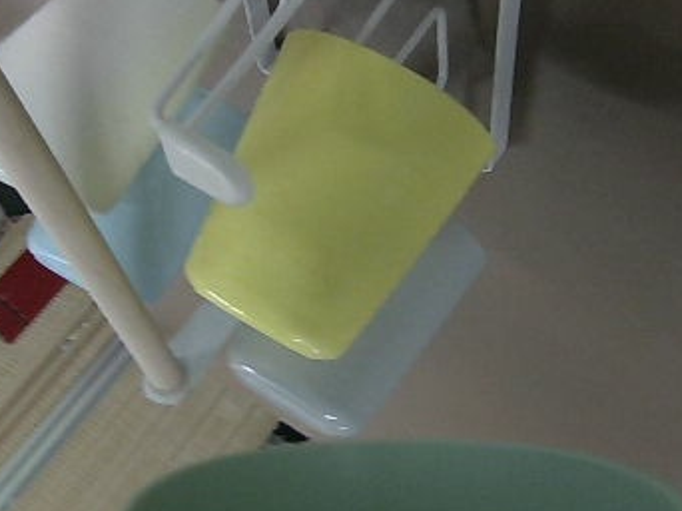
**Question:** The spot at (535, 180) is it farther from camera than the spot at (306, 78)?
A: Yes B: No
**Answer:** A: Yes

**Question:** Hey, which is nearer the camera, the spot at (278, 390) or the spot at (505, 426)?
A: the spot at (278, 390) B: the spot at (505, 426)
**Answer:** A: the spot at (278, 390)

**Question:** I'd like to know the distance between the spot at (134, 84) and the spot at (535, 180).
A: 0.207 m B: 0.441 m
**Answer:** A: 0.207 m

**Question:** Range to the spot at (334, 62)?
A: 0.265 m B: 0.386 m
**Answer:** A: 0.265 m

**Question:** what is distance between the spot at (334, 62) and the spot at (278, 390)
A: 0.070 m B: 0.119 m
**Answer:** B: 0.119 m

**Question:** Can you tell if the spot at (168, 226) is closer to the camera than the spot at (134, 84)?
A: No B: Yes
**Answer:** A: No

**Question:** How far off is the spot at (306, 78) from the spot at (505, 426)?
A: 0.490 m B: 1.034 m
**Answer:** A: 0.490 m

